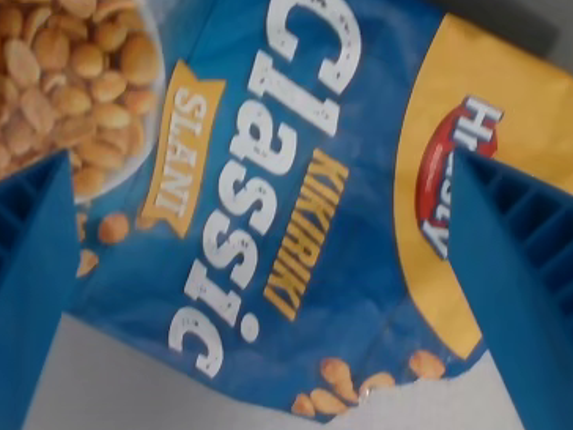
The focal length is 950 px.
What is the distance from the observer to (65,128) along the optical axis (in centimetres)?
27.9

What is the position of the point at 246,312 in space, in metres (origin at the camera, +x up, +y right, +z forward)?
(-0.030, -0.012, 0.294)

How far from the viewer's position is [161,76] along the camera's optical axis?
0.268 m

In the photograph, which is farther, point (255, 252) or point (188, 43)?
point (255, 252)

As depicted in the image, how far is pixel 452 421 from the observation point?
13.41 inches

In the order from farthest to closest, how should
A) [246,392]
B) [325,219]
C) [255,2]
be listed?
[246,392], [325,219], [255,2]

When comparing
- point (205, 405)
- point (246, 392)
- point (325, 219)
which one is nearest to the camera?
point (325, 219)

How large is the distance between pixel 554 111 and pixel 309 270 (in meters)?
0.084

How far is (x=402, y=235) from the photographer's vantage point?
27.8cm

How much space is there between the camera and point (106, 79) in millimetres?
270

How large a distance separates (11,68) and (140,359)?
0.362 feet

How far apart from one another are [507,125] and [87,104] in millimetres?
119

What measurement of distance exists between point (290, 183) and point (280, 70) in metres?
0.035

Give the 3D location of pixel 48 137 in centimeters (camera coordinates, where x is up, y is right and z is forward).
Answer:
(2.3, -7.1, 28.1)

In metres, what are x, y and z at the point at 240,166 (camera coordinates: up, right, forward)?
(0.014, -0.014, 0.279)

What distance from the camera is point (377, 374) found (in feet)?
0.954

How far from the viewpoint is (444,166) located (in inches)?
10.58

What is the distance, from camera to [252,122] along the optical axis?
0.892 feet

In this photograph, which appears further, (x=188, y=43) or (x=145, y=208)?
(x=145, y=208)

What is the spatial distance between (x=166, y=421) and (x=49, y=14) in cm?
15.0

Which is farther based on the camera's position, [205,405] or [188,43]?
[205,405]

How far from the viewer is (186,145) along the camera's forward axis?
0.278m

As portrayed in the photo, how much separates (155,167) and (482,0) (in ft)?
0.356
